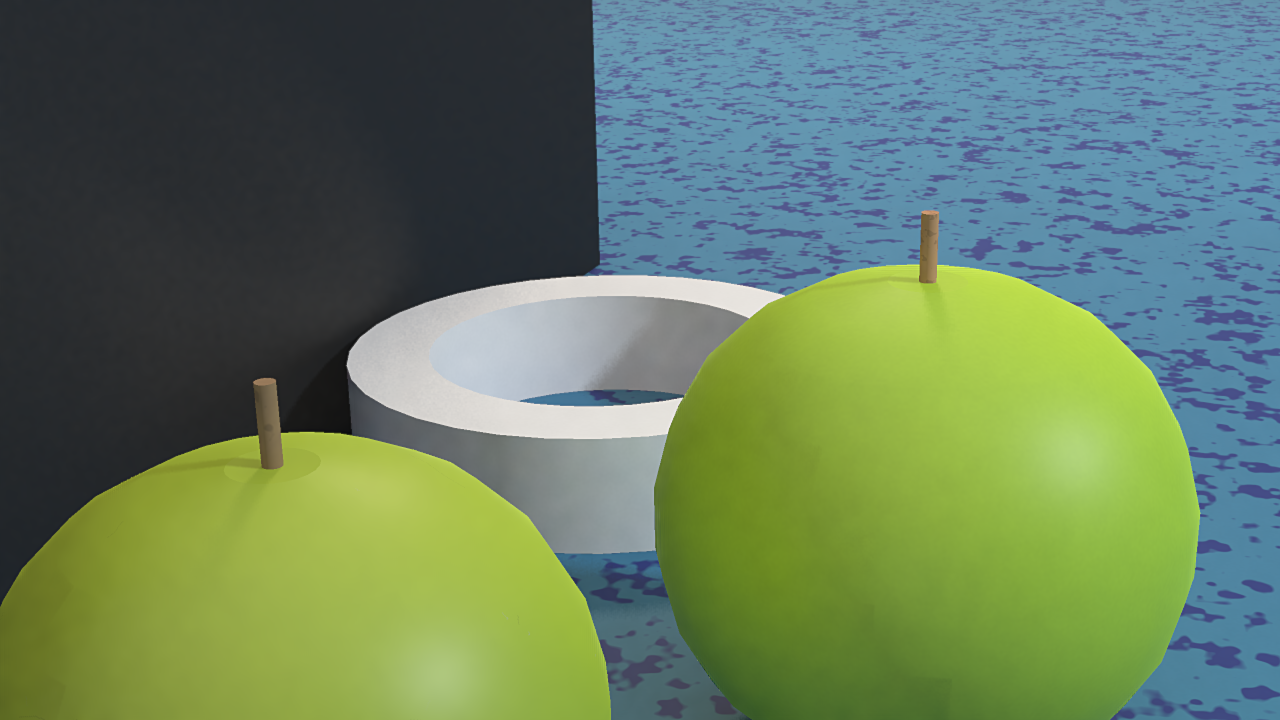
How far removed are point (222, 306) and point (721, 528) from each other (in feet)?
0.488

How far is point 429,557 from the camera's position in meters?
0.189

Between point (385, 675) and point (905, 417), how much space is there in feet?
0.269

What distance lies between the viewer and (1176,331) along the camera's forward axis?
1.512ft

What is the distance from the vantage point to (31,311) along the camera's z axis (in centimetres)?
29.5

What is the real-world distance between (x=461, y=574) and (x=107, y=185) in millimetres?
153

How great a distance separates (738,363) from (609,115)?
52.2 cm

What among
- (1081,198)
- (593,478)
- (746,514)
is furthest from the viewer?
(1081,198)

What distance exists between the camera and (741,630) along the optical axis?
0.780 feet

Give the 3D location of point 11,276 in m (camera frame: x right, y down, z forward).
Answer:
(-0.105, -0.014, 0.290)

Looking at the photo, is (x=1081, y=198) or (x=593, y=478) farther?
(x=1081, y=198)

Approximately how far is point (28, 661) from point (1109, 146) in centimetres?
56.4

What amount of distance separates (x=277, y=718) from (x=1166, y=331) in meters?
0.339

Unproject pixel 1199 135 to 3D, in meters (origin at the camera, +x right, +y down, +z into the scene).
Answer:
(0.223, -0.089, 0.694)

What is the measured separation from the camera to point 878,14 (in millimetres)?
1037

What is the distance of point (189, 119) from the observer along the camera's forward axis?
0.331 metres

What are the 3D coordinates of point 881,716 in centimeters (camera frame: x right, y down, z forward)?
(3.2, 4.8, 23.2)

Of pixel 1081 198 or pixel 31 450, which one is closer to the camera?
pixel 31 450

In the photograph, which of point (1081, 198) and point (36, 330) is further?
point (1081, 198)

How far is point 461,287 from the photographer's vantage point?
0.447 m

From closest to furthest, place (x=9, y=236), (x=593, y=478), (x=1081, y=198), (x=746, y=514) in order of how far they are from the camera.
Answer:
(x=746, y=514) → (x=9, y=236) → (x=593, y=478) → (x=1081, y=198)

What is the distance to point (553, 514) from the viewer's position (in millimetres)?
337

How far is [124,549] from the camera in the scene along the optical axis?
188 mm
